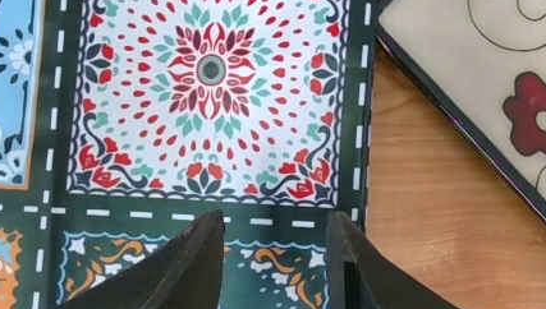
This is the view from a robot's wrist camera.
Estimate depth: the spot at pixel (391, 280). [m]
roughly 0.095 meters
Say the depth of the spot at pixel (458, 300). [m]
roughly 0.226 meters
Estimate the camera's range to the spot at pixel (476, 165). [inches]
roughly 9.1 inches
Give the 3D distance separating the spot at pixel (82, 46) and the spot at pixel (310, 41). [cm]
roughly 9.0 centimeters
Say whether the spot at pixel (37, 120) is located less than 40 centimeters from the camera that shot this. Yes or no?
yes
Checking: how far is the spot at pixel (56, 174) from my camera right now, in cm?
roughly 21.6 centimeters
